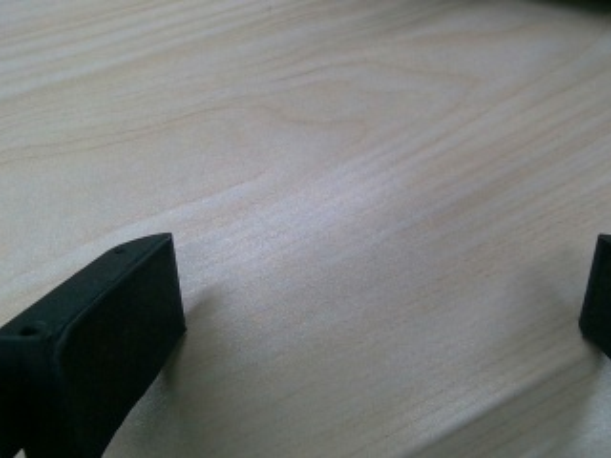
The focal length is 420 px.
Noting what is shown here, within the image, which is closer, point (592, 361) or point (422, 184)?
point (592, 361)

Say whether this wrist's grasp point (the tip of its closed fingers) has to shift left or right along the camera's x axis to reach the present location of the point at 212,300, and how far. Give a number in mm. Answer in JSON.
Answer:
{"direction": "left", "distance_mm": 43}

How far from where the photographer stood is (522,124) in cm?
13.0

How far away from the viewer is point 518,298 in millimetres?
106

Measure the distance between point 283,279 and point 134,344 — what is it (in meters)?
0.05

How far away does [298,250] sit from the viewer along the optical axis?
0.12 m

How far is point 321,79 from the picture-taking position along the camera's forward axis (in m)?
0.14

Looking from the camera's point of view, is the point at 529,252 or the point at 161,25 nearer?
the point at 529,252

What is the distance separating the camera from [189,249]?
0.12 metres

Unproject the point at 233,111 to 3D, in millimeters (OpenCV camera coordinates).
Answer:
(-23, -39, 141)

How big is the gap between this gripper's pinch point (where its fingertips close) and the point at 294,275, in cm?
2.3

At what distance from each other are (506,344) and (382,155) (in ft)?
0.21

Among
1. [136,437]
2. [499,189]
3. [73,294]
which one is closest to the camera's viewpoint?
[73,294]

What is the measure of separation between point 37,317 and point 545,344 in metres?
0.11

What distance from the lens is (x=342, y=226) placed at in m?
0.12

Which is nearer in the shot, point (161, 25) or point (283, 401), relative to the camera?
point (283, 401)

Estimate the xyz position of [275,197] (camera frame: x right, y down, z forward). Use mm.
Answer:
(-8, -9, 124)

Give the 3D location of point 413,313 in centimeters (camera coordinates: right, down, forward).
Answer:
(2.8, 2.2, 10.6)

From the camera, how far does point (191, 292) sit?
0.11m

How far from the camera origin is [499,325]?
0.339ft

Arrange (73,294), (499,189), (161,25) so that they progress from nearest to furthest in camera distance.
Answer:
1. (73,294)
2. (499,189)
3. (161,25)

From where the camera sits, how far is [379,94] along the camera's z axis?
5.51 inches

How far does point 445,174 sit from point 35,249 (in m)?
0.12

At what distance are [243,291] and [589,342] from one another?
8.9 cm

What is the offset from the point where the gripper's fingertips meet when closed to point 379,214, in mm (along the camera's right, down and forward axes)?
(1, -12, 7)

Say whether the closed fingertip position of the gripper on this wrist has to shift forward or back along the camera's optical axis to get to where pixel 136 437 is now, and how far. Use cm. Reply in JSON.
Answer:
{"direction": "back", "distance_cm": 2.3}

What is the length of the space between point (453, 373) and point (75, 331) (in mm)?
82
